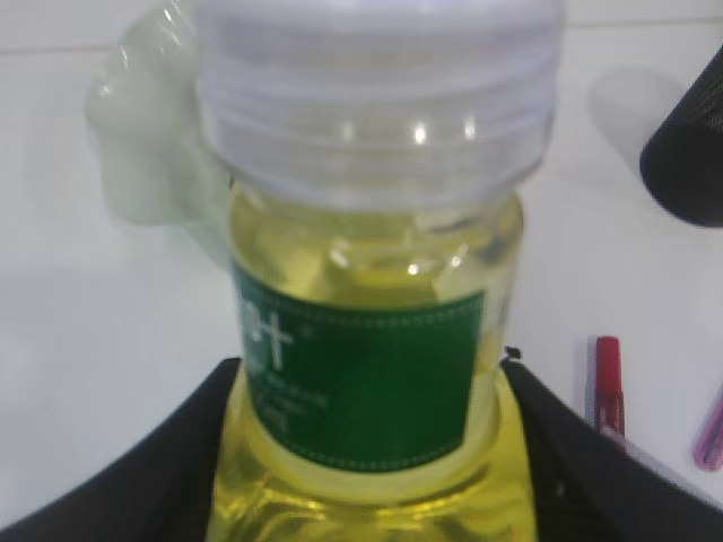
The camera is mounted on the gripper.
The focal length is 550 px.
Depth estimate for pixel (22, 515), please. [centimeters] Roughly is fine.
27 centimeters

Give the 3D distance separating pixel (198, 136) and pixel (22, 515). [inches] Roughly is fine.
9 inches

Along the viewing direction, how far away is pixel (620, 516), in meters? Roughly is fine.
0.07 meters

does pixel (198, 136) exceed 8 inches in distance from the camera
yes

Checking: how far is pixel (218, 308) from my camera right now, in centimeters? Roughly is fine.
32 centimeters

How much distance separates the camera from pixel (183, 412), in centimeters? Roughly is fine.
9 centimeters

